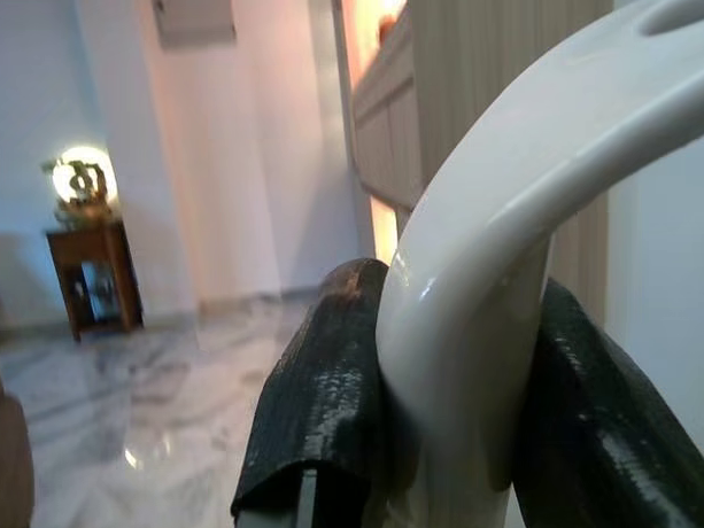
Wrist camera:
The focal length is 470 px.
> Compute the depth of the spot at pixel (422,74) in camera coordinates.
Around 973 millimeters.
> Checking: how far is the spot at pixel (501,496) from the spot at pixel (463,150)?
Around 52 millimeters.
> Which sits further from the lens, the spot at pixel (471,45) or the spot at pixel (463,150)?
The spot at pixel (471,45).
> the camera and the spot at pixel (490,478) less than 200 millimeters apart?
Yes.
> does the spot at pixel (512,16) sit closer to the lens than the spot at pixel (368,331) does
No.
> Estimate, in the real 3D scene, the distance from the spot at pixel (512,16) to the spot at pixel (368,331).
Around 1063 millimeters.
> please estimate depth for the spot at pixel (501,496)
Around 71 millimeters.
